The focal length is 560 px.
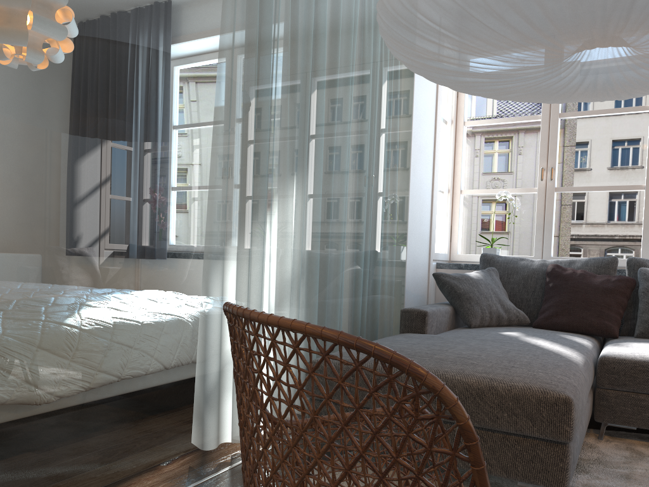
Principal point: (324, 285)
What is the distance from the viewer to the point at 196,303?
1.90 meters

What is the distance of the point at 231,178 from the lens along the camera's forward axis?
2022mm

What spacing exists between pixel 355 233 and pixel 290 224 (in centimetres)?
64

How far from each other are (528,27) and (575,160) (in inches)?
2392

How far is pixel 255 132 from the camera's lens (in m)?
2.13

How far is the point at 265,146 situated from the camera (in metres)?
2.19

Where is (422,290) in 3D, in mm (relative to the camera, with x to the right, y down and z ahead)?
(685, 35, 3922)

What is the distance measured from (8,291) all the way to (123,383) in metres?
0.45

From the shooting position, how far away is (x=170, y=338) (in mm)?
1798

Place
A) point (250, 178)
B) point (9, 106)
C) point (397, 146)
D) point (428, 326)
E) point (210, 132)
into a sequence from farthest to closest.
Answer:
point (397, 146) → point (428, 326) → point (250, 178) → point (210, 132) → point (9, 106)

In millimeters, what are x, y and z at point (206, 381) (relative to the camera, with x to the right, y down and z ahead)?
(-412, 335, 1964)

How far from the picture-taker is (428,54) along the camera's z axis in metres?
1.87

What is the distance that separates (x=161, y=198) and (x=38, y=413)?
27.9 inches

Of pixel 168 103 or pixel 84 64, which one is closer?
pixel 84 64

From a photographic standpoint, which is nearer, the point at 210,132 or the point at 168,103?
the point at 168,103

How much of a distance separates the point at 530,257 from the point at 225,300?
2845mm

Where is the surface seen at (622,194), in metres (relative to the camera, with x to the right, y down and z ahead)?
(28.28, -8.68, 53.27)

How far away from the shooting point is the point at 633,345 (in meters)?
2.74

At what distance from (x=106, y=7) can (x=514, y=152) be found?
62.1 meters

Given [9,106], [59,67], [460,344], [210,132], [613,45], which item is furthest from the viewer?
[460,344]

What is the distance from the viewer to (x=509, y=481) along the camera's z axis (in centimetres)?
205

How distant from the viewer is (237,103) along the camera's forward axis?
2.03 m

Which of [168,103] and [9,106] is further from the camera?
[168,103]
